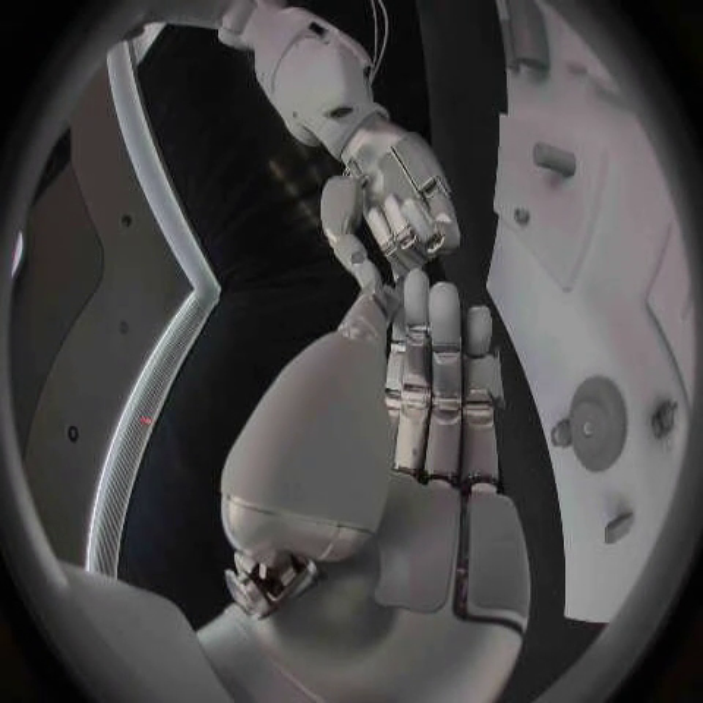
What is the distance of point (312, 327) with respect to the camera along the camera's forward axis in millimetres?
1068

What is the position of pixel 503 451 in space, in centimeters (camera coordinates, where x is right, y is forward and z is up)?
(24.6, 25.7, -13.3)

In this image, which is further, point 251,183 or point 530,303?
point 251,183

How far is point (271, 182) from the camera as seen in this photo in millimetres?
971

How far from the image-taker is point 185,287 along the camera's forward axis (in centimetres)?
115.1

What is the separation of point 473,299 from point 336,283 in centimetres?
96.2

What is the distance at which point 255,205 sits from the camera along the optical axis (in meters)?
1.07

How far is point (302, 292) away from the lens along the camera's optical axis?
49.23 inches

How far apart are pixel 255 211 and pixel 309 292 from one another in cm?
58.2

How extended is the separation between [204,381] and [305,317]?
2.381 ft

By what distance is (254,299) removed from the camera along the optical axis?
1344mm

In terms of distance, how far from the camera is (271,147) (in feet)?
2.70

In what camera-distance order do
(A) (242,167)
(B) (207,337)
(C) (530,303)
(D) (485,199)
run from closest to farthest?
1. (C) (530,303)
2. (D) (485,199)
3. (A) (242,167)
4. (B) (207,337)

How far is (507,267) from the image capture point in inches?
8.61

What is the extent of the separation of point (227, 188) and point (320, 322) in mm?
950

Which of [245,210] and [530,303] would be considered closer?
[530,303]

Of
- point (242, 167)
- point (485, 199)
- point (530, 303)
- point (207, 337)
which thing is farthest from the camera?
point (207, 337)

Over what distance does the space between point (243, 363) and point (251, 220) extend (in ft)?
2.55

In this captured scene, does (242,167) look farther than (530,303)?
Yes

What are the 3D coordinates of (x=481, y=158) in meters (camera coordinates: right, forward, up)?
(0.201, 0.218, 0.242)

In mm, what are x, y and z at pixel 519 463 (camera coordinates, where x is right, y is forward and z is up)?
(235, 207, -128)

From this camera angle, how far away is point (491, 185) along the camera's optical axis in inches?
8.38

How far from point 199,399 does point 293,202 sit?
1.11m
